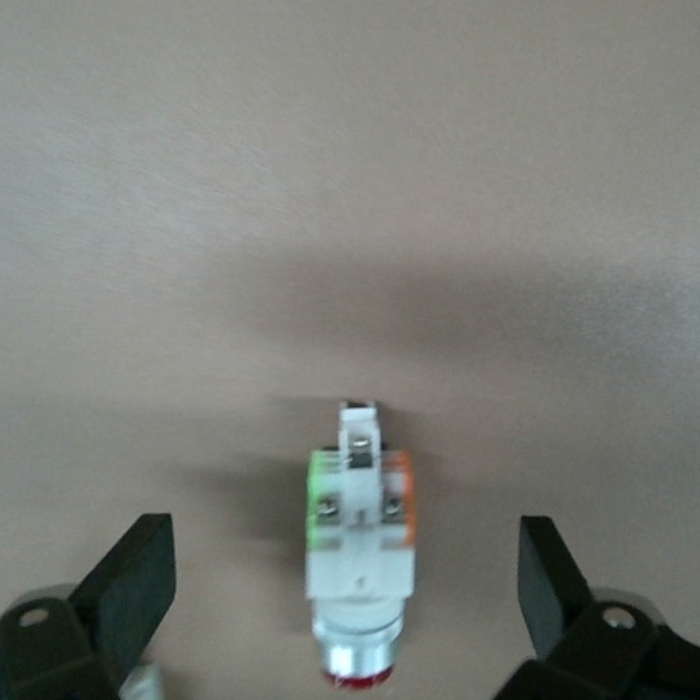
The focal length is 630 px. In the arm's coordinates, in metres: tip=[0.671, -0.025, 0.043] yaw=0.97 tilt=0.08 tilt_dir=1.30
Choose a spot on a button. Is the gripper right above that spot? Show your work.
Button: at (359, 546)
Where the gripper would land: (345, 531)
Error right in the image ≈ 0.004 m
Error up in the image ≈ -0.004 m
Image right, in the arm's axes = (cos(yaw), sin(yaw)) = (cos(0.97), sin(0.97)) = (0.565, 0.825)
Image up, in the arm's axes = (-sin(yaw), cos(yaw)) = (-0.825, 0.565)
Move = error right × image right + error up × image up = 0.004 × (0.565, 0.825) + (-0.004) × (-0.825, 0.565) = (0.006, 0.001) m
New position = tip + move = (0.671, -0.025) + (0.006, 0.001) = (0.677, -0.024) m
Distance to move = √(0.006² + 0.001²) = 0.006 m
Lined up (within 0.02 m)? 0.006 < 0.02, so yes
